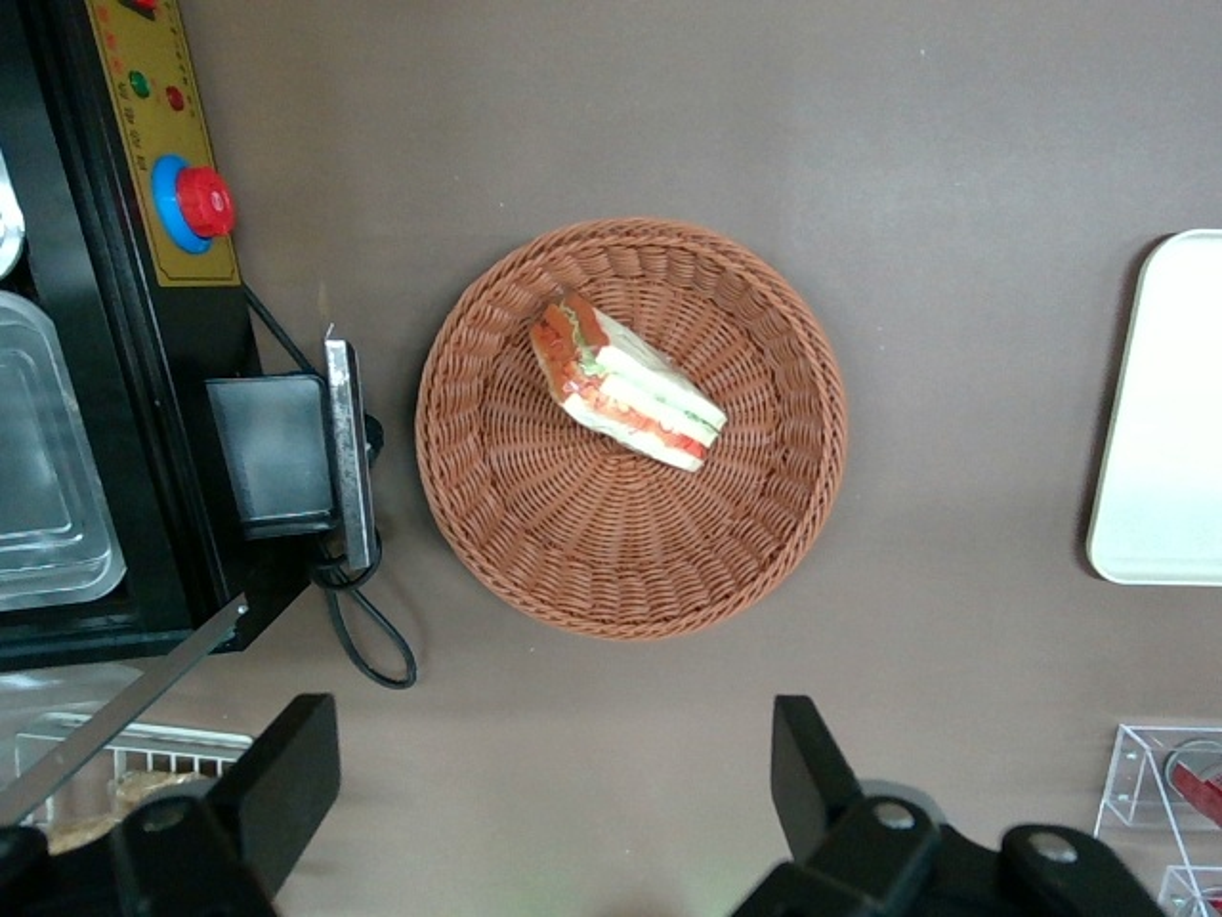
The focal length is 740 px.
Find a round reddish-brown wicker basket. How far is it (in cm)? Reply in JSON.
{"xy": [495, 516], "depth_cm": 55.5}
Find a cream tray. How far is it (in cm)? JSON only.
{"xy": [1165, 419], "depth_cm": 55.5}
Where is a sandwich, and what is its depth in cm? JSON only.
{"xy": [627, 388], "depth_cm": 43.1}
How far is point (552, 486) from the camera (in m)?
0.557
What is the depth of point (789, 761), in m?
0.132
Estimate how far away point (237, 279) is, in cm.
51.9
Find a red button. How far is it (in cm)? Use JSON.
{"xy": [193, 201], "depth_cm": 44.3}
